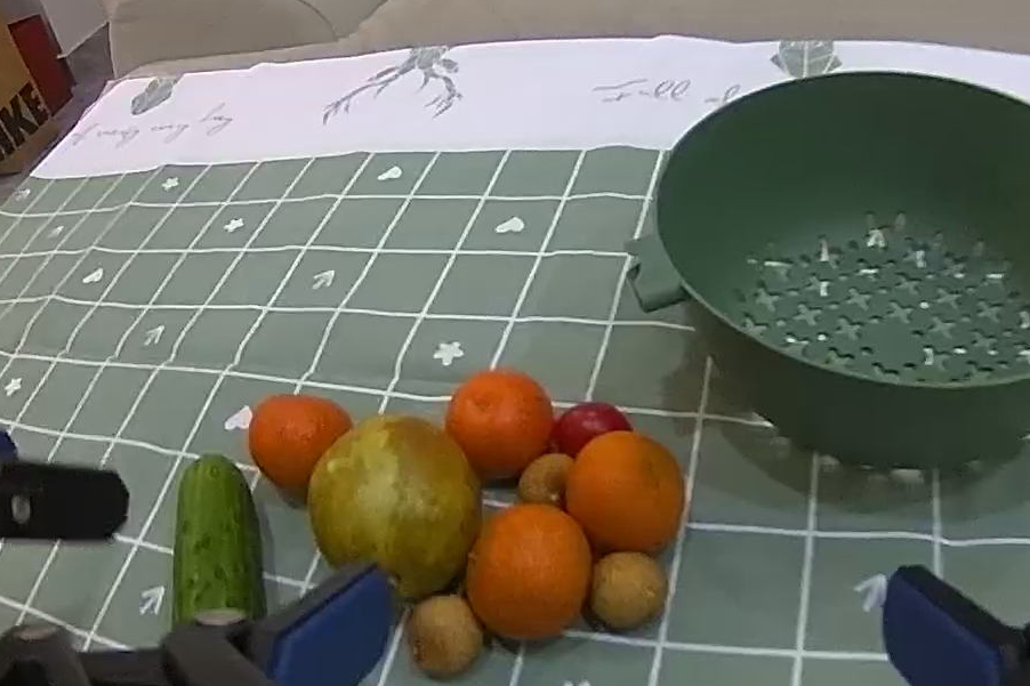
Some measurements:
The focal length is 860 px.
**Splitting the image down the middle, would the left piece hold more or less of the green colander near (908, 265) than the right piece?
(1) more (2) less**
2

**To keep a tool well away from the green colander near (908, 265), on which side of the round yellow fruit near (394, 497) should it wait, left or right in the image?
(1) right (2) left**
2

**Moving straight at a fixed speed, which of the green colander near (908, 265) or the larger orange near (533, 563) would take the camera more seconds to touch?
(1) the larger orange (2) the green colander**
2

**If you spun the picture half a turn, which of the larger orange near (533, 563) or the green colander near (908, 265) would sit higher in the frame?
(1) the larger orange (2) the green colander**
1

